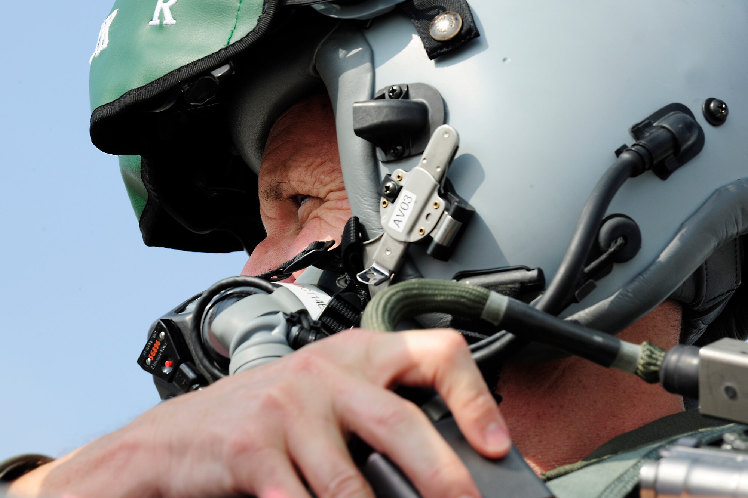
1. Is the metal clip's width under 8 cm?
Yep
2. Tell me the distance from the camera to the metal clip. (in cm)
63.9 cm
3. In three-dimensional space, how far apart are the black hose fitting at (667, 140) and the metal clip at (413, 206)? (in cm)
14.4 cm
